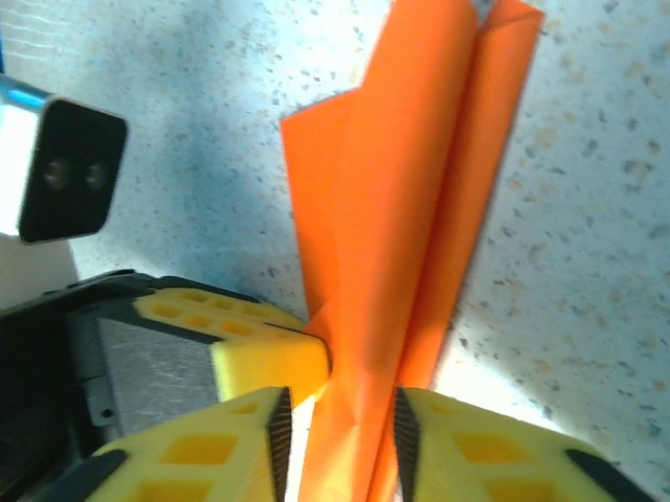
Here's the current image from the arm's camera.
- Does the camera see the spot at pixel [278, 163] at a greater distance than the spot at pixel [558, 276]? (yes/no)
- Yes
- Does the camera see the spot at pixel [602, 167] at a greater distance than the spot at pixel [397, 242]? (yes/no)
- No
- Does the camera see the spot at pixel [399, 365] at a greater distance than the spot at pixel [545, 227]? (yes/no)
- Yes
